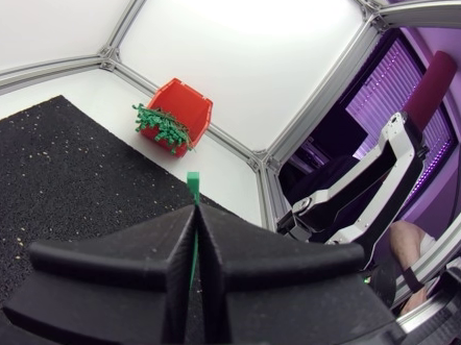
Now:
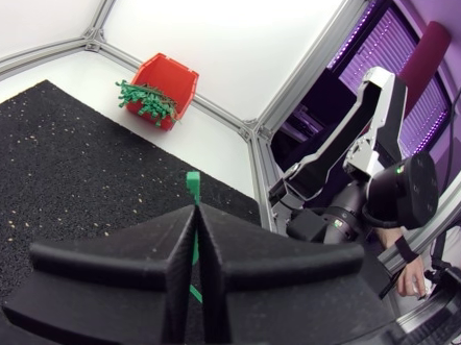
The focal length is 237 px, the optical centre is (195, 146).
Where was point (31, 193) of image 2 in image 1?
[42, 211]
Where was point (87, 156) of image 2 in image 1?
[100, 178]
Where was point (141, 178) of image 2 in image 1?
[154, 205]
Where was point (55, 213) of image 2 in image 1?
[66, 234]
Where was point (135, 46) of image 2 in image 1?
[149, 68]
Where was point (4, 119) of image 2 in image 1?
[17, 131]
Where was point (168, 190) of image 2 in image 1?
hidden
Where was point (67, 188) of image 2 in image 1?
[79, 209]
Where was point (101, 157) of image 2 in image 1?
[114, 181]
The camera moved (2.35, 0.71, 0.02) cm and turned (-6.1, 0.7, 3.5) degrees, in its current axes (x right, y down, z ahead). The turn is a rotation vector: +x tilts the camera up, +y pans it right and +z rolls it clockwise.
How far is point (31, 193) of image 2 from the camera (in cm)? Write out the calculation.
Match in image 1: (42, 211)
Lens distortion: too large to triangulate
Depth by eye ≈ 26.2 cm
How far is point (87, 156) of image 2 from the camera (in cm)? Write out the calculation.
Match in image 1: (100, 178)
Lens distortion: too large to triangulate
Depth by eye ≈ 37.4 cm
